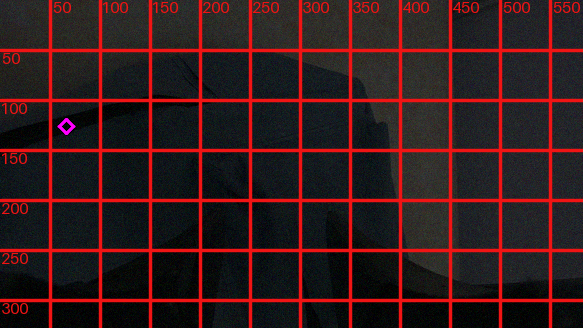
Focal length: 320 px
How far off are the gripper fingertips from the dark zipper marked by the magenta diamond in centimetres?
11.3 cm

